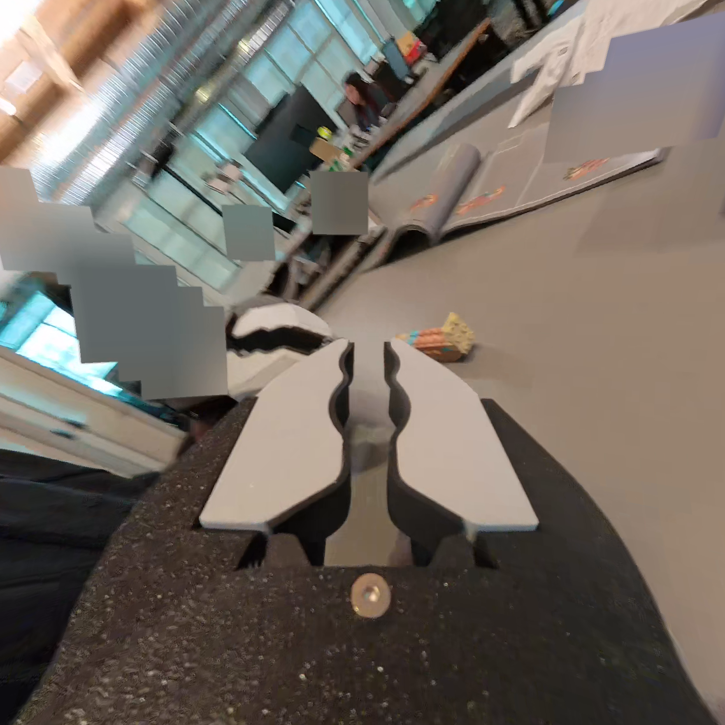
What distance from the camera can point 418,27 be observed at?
149.89 inches

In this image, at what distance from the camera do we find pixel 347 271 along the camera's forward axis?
54.9 cm

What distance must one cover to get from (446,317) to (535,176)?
0.144 m

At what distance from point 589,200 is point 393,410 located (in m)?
0.218

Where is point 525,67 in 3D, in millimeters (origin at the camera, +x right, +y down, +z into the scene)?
(186, -335, 377)

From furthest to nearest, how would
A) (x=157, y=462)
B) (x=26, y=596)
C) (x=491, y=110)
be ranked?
(x=157, y=462) → (x=491, y=110) → (x=26, y=596)

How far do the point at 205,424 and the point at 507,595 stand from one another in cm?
21.2

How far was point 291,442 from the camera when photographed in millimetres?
80

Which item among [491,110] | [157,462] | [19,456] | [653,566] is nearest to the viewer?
[653,566]

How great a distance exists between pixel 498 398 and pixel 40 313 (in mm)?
5433

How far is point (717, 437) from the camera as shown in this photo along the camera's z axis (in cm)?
10.6

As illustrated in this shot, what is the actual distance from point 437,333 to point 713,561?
16.0 cm

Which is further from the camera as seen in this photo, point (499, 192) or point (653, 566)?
point (499, 192)

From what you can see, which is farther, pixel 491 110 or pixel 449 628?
pixel 491 110

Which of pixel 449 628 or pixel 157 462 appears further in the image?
pixel 157 462

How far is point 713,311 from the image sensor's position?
0.128m

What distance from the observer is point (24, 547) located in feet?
0.681

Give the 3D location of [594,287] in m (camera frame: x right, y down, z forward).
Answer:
(0.125, -0.040, 0.175)

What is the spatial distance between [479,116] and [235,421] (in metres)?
0.612

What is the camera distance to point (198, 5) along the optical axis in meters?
3.779

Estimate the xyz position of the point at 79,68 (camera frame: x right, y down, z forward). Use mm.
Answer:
(-2977, -3096, 3617)

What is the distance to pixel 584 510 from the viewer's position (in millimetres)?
65

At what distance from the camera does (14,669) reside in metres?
0.157
